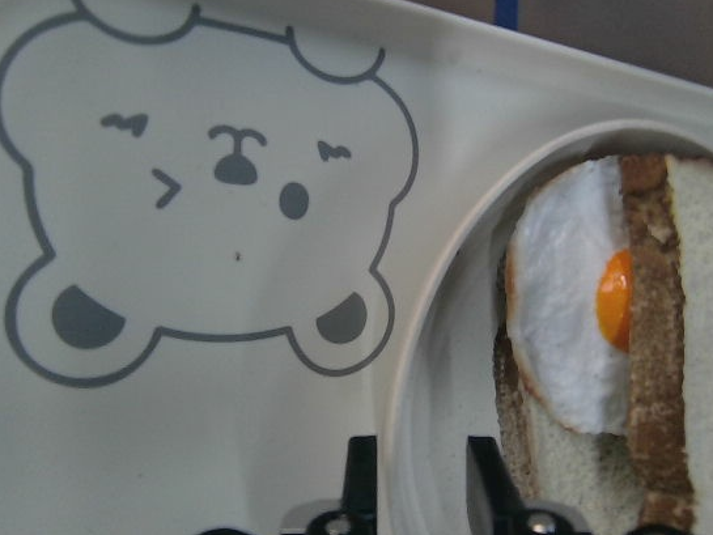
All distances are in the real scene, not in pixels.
[request] Distance, the spot at pixel (x=255, y=468) to the spot at pixel (x=127, y=361)? Round it.
[reply] approx 0.05m
[request] In this picture, how far from the camera is the spot at pixel (x=297, y=126)? Round it.
[reply] I'd estimate 0.18m.
[request] Which of these two is further from the camera: the spot at pixel (x=3, y=83), the spot at pixel (x=255, y=468)?
[reply] The more distant is the spot at pixel (x=255, y=468).
[request] In the actual world, the spot at pixel (x=183, y=8) is how far from the spot at pixel (x=419, y=52)? Round it.
[reply] Close to 0.07m.
[request] How far is the spot at pixel (x=217, y=311) to the spot at pixel (x=3, y=83)? Round it.
[reply] approx 0.08m
[request] Range to the spot at pixel (x=419, y=52)? Round it.
[reply] Somewhere near 0.19m.
